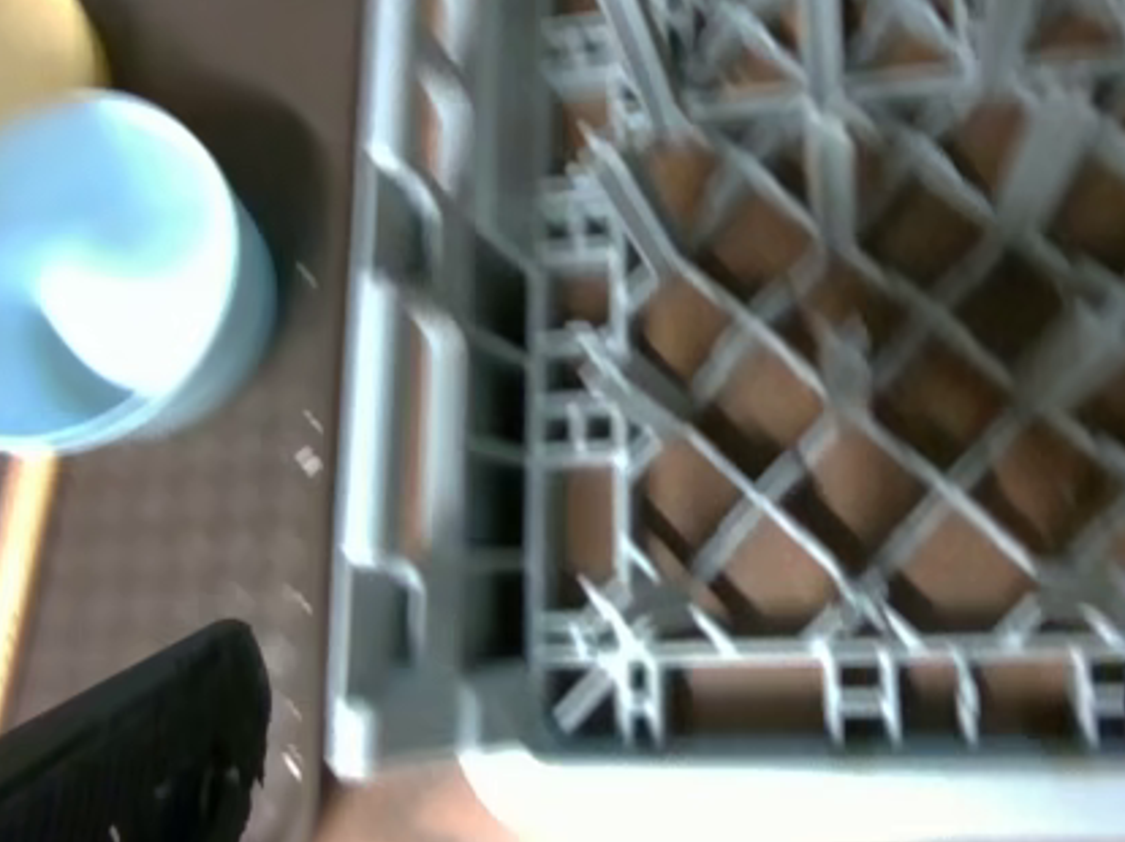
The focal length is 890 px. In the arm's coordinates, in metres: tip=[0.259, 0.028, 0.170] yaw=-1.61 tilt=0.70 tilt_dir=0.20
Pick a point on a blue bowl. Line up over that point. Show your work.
Blue bowl: at (85, 294)
Where the gripper would land: (800, 629)
Error right in the picture ≈ -0.262 m
Error up in the picture ≈ 0.116 m
Picture right, in the arm's axes = (cos(yaw), sin(yaw)) = (cos(-1.61), sin(-1.61)) = (-0.039, -0.999)
Picture up, in the arm's axes = (-sin(yaw), cos(yaw)) = (0.999, -0.039)
Move = error right × picture right + error up × picture up = -0.262 × (-0.039, -0.999) + 0.116 × (0.999, -0.039) = (0.126, 0.257) m
New position = tip + move = (0.259, 0.028) + (0.126, 0.257) = (0.385, 0.285) m
Length of the move = √(0.126² + 0.257²) = 0.286 m
Lined up before the move (within 0.02 m)? 0.286 ≥ 0.02, so no
